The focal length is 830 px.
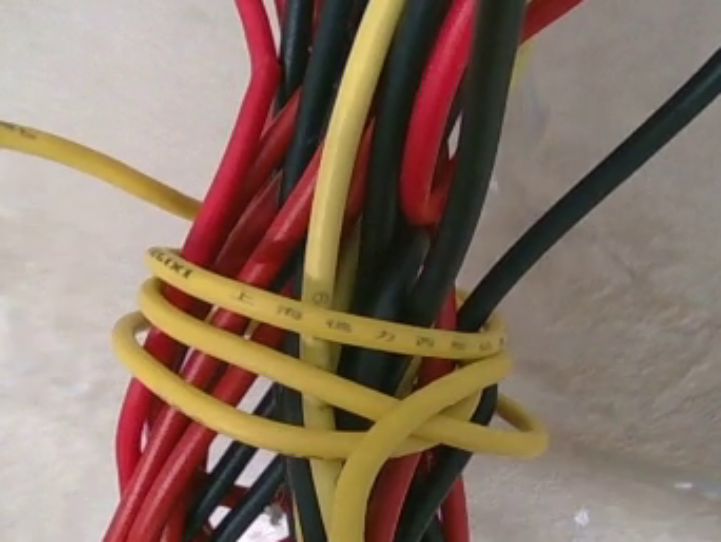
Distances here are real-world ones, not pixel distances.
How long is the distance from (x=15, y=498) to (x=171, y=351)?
117 millimetres

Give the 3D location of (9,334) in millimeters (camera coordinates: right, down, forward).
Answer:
(-79, 14, 184)

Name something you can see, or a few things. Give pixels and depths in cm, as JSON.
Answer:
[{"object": "yellow wrap", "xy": [315, 340], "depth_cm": 8.0}]

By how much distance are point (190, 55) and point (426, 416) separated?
0.112 m

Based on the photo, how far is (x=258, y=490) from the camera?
94 millimetres

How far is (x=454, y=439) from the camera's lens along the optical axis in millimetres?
84

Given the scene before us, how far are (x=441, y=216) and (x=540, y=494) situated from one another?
3.12 inches

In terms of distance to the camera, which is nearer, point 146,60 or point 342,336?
point 342,336

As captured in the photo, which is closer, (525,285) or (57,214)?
(525,285)

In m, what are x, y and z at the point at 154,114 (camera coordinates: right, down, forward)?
(-0.042, -0.032, 0.170)

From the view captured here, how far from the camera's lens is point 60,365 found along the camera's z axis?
0.179 m

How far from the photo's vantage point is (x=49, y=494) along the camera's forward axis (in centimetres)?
17.9

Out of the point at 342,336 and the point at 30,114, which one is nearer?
the point at 342,336

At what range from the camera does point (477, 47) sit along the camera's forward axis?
0.219ft

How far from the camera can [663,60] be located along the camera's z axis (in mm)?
136

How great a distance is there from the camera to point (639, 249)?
137mm

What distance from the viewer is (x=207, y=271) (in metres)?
0.082

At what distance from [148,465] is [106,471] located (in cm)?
8.7
